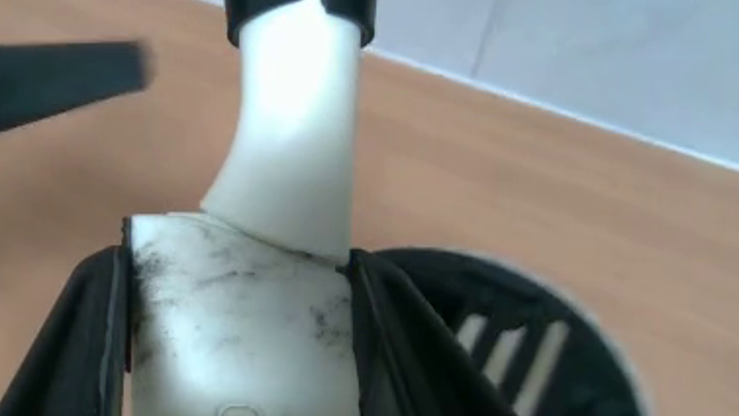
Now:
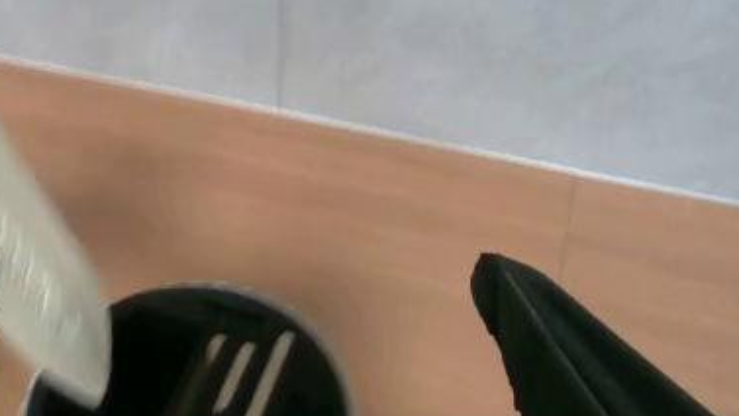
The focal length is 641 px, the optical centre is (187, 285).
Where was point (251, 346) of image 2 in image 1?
[519, 329]
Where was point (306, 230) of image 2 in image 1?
[489, 214]
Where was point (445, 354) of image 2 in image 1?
[646, 373]
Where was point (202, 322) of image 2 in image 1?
[463, 295]
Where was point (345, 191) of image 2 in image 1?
[538, 178]
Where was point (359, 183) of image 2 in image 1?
[555, 171]
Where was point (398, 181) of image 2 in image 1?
[601, 175]
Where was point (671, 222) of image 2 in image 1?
out of view
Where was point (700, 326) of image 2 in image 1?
out of view
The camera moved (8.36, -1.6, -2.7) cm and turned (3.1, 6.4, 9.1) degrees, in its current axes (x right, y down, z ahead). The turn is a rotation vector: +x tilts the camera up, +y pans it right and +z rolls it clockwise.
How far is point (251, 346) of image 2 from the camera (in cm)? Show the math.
Match in image 1: (519, 329)
Lens distortion: small
Without the rotation = (519, 329) rotated by (-3.1, -6.4, -9.1) degrees = (439, 316)
Parallax in x = 439 - 251 = 188 px
Pixels from centre = 439 - 187 = 252 px
Depth = (focal length * move right - pixels from centre * move ahead) / parallax = (641 * 8.36 - 252 * (-2.7)) / 188 = (5358.76 - (-680.4)) / 188 = 6039.16 / 188 = 32.1 cm
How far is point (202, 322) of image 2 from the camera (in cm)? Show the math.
Match in image 1: (463, 295)
Lens distortion: small
Without the rotation = (463, 295) rotated by (-3.1, -6.4, -9.1) degrees = (383, 292)
Parallax in x = 383 - 202 = 181 px
Pixels from centre = 383 - 187 = 196 px
Depth = (focal length * move right - pixels from centre * move ahead) / parallax = (641 * 8.36 - 196 * (-2.7)) / 181 = (5358.76 - (-529.2)) / 181 = 5887.96 / 181 = 32.5 cm
